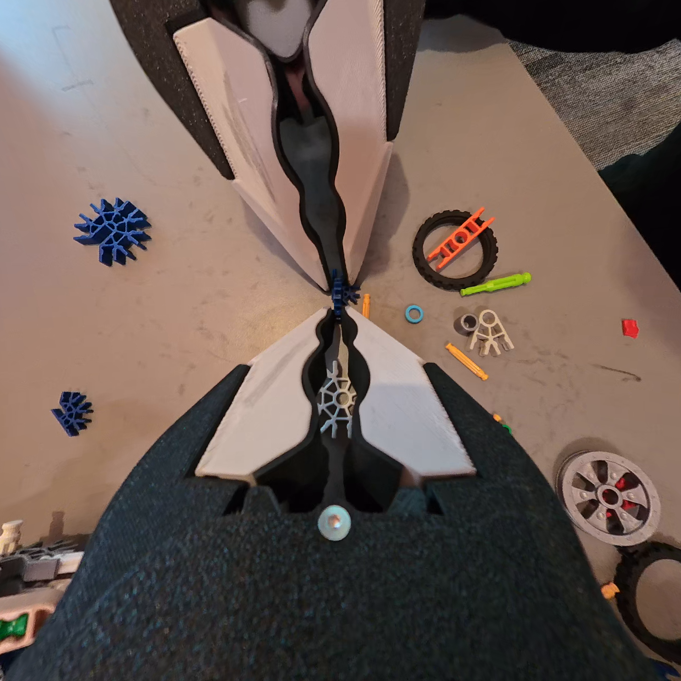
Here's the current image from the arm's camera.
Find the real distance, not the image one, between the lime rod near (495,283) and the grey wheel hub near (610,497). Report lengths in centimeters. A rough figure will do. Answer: About 11 centimeters
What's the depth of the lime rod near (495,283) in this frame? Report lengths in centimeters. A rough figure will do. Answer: About 15 centimeters
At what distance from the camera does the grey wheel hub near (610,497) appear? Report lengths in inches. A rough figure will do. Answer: About 5 inches
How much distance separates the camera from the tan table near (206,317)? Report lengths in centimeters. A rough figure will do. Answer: About 15 centimeters
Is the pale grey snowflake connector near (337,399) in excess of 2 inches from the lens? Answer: Yes
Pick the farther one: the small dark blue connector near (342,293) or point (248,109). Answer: The small dark blue connector near (342,293)
